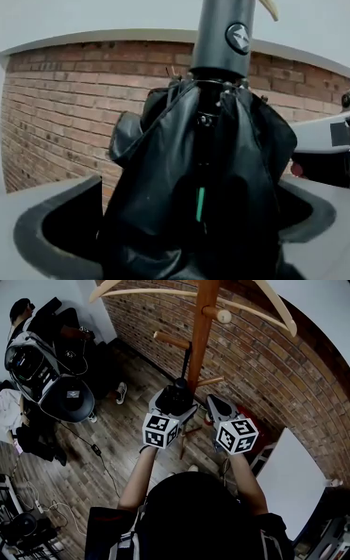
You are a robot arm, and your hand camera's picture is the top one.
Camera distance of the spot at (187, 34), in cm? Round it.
41cm
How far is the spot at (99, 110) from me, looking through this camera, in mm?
621mm
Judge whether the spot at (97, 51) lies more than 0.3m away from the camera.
yes
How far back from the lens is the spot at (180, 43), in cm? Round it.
51cm
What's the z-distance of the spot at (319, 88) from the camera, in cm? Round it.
45cm
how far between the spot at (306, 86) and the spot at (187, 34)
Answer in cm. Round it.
58cm
